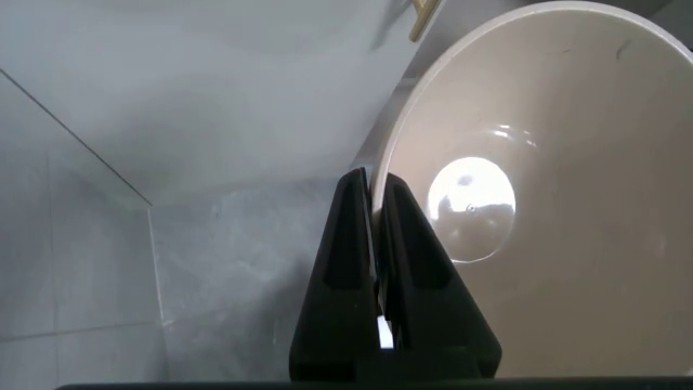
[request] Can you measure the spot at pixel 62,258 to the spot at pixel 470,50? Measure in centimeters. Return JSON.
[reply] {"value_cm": 46.0}
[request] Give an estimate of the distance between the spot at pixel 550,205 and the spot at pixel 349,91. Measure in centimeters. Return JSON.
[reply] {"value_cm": 32.7}
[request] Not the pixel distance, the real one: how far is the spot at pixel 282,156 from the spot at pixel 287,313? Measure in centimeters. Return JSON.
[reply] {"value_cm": 36.5}
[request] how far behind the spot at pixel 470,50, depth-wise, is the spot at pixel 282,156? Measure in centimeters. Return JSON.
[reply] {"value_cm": 48.0}
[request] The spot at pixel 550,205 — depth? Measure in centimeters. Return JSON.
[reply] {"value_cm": 17.0}
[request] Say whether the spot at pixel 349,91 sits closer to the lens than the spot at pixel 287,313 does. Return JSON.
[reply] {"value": true}
